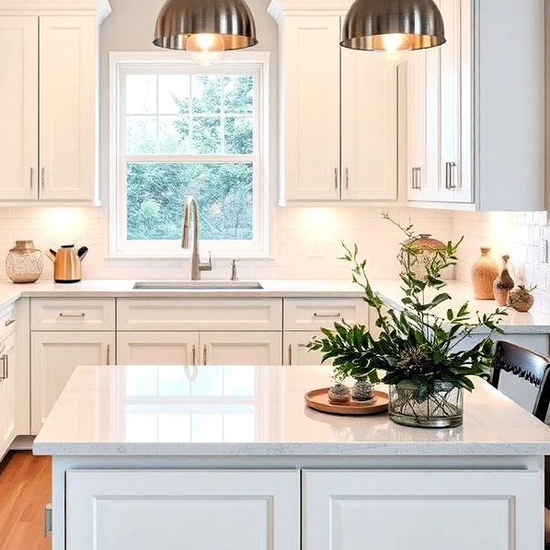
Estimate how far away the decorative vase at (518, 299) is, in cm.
403.1
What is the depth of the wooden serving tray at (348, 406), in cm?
237.9
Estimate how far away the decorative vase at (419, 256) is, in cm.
486.7
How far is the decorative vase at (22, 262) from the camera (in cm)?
514.1
